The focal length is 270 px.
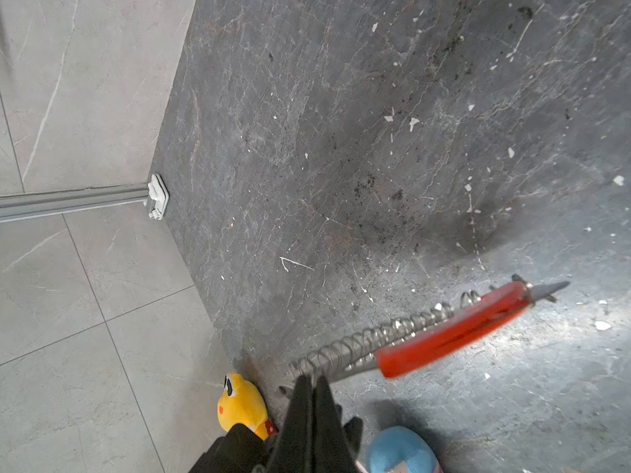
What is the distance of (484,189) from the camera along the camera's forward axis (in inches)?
8.62

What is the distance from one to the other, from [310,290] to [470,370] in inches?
8.25

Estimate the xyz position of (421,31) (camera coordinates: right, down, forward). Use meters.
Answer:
(0.089, -0.160, 0.221)

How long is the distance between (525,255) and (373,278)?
5.65 inches

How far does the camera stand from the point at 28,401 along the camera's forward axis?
0.480m

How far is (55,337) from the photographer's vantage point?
0.535 metres

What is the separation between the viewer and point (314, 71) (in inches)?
11.65

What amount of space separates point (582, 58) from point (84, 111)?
68.0 centimetres

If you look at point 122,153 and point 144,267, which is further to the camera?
point 144,267

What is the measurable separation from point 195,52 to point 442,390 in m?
0.562

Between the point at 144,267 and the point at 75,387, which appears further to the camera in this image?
the point at 144,267

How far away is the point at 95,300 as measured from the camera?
597mm

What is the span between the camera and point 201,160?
493 mm

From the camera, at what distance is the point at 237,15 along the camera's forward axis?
349 mm

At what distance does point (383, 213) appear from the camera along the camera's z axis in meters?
0.282

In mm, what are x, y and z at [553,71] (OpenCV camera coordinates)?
(160, -104, 179)

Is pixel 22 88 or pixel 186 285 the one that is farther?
pixel 186 285

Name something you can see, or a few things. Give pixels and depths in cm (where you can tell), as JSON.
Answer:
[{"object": "keyring", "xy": [414, 323]}, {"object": "dark stone slab", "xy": [361, 164], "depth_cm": 28.5}]
